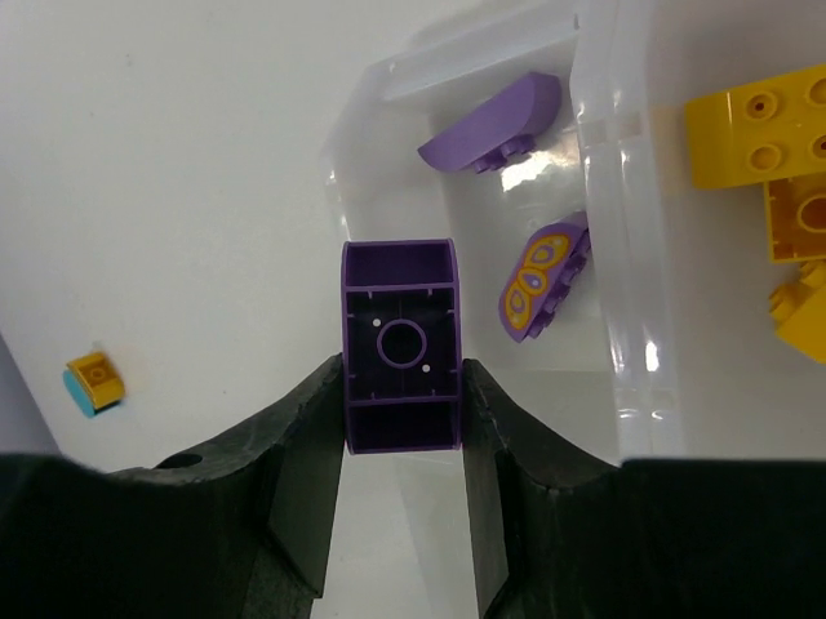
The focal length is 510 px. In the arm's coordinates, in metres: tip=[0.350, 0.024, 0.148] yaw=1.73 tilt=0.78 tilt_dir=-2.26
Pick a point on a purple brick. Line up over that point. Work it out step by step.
Purple brick: at (402, 393)
Going straight down, the gripper lands at: (405, 369)
Gap right in the image ≈ 0.008 m
Gap up in the image ≈ 0.000 m
Image right, in the arm's axes = (cos(yaw), sin(yaw)) = (cos(1.73), sin(1.73)) = (-0.159, 0.987)
Image up, in the arm's axes = (-sin(yaw), cos(yaw)) = (-0.987, -0.159)
Move = gap right × image right + gap up × image up = 0.008 × (-0.159, 0.987) + 0.000 × (-0.987, -0.159) = (-0.001, 0.008) m
Target = tip + move = (0.350, 0.024) + (-0.001, 0.008) = (0.349, 0.032) m
Length of the move = √((-0.001)² + 0.008²) = 0.008 m
Lined up already (within 0.02 m)? 0.008 < 0.02, so yes
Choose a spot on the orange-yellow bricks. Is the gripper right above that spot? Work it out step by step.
Orange-yellow bricks: at (760, 129)
Going straight down, the gripper lands at: (405, 369)
Gap right in the image ≈ 0.075 m
Gap up in the image ≈ 0.068 m
Image right, in the arm's axes = (cos(yaw), sin(yaw)) = (cos(1.73), sin(1.73)) = (-0.159, 0.987)
Image up, in the arm's axes = (-sin(yaw), cos(yaw)) = (-0.987, -0.159)
Move = gap right × image right + gap up × image up = 0.075 × (-0.159, 0.987) + 0.068 × (-0.987, -0.159) = (-0.079, 0.063) m
Target = tip + move = (0.350, 0.024) + (-0.079, 0.063) = (0.271, 0.087) m
Length of the move = √((-0.079)² + 0.063²) = 0.101 m
Lined up (within 0.02 m)? 0.101 ≥ 0.02, so no
